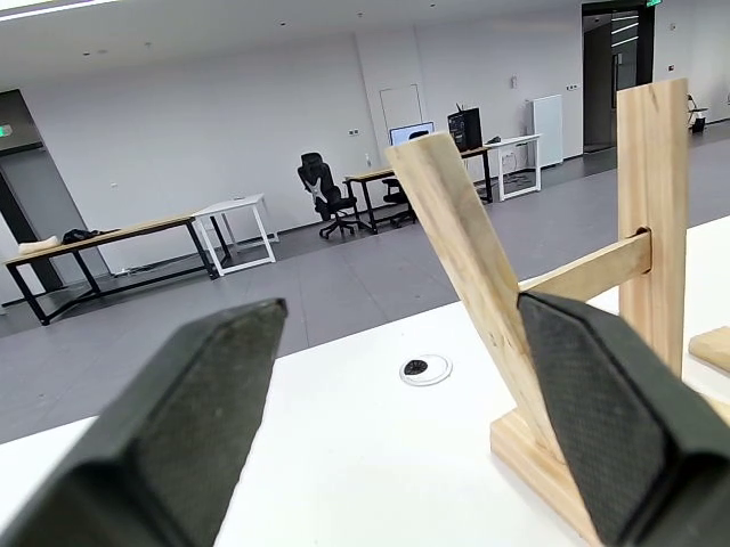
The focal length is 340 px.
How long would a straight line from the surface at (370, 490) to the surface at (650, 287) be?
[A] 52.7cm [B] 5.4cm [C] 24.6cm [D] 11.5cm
[C]
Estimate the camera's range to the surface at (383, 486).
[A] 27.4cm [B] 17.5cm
[A]
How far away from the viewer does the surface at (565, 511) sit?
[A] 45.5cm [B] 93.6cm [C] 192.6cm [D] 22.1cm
[D]
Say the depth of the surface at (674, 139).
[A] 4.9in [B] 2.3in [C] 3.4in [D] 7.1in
[D]
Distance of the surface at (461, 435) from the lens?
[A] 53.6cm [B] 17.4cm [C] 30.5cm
[C]
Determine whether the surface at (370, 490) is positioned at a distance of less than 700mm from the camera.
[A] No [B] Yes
[B]
